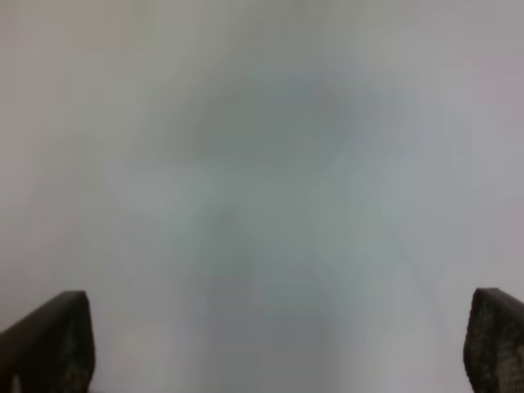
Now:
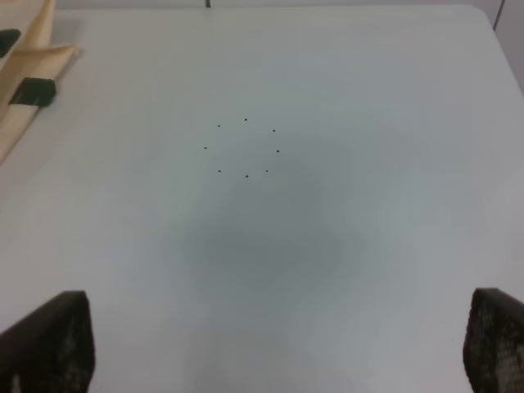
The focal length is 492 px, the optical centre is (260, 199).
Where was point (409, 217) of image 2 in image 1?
[441, 103]
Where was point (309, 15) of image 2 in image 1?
out of view
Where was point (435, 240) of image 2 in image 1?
[467, 131]
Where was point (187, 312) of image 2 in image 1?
[193, 202]
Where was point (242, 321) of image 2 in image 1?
[251, 214]
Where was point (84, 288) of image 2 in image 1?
[83, 171]
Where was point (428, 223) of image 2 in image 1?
[462, 112]
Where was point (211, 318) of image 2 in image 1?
[218, 209]
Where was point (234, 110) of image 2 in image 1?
out of view
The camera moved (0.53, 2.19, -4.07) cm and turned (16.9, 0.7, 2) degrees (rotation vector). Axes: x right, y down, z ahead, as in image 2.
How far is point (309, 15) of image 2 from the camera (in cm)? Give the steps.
Match in image 1: out of view, so can't triangulate
Depth ≈ 68.4 cm
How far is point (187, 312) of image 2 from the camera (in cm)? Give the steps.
Match in image 1: (193, 202)
Lens distortion: small
Without the rotation = (193, 202) rotated by (-16.9, -0.7, -2) degrees = (186, 355)
Parallax in y = 355 - 312 = 43 px
Pixels from centre = 355 - 199 = 156 px
Depth = (focal length * move down - pixels from centre * move ahead) / parallax = (492 * 2.19 - 156 * (-4.07)) / 43 = (1077.48 - (-634.92)) / 43 = 1712.4 / 43 = 39.8 cm
